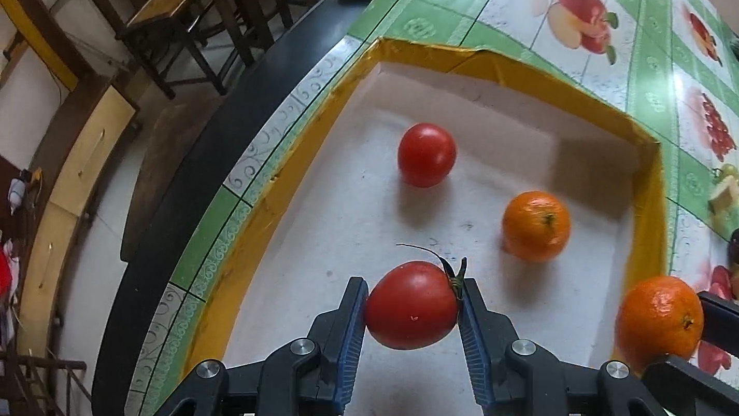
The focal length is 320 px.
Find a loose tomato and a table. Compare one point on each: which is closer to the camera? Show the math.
Loose tomato: pixel (425, 153), depth: about 15.4 cm
Table: pixel (652, 92), depth: about 21.6 cm
Depths: 15.4 < 21.6
Closer to the camera: loose tomato
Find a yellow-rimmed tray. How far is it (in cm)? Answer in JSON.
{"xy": [518, 68], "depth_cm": 15.5}
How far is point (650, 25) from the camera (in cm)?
23.2
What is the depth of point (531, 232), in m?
0.140
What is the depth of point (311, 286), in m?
0.156
